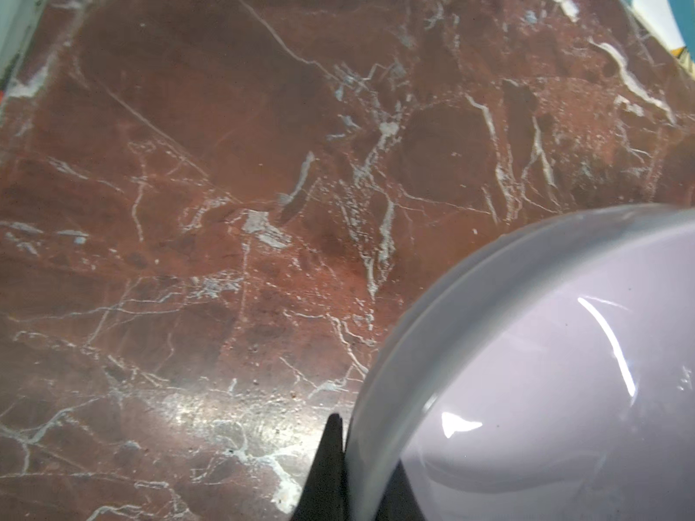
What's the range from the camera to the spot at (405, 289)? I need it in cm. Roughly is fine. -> It's about 22 centimetres away.
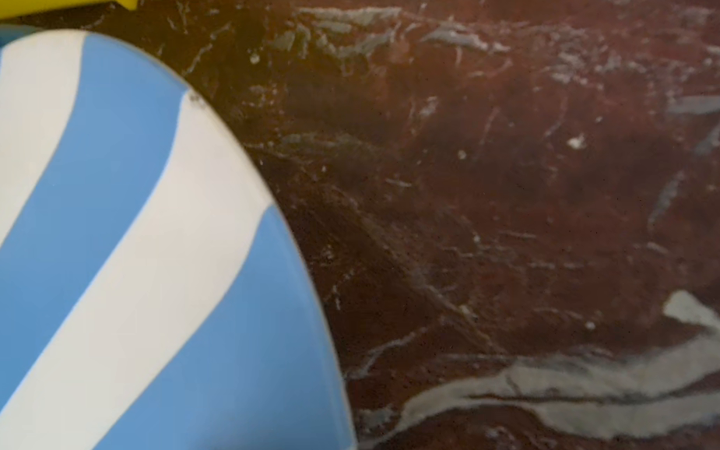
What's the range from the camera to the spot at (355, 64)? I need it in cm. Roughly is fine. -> It's about 14 centimetres away.
